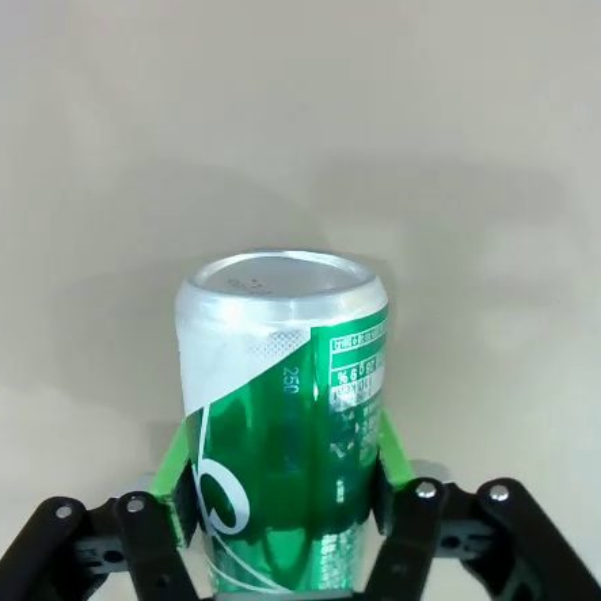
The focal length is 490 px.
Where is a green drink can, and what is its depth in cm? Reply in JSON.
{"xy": [281, 328], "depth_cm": 9.3}
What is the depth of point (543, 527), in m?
0.085
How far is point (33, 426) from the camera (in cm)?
16.0
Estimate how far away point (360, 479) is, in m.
0.108
